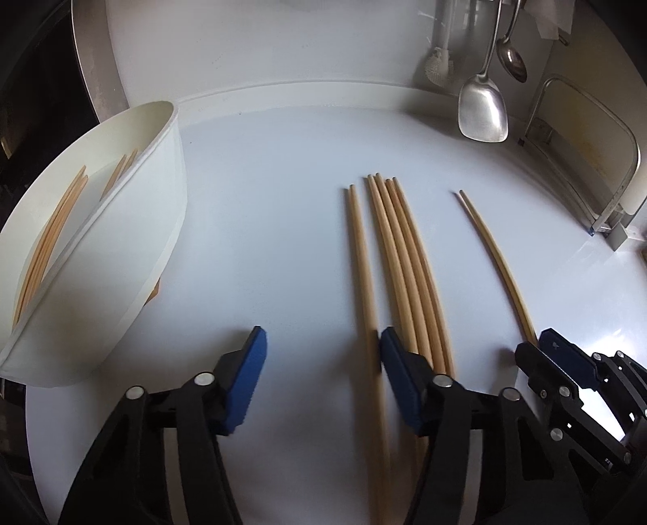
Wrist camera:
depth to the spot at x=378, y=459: 92 mm
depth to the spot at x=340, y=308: 138 mm
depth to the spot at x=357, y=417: 105 mm
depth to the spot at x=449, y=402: 63 mm
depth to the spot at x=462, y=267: 154 mm
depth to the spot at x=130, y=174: 81 mm
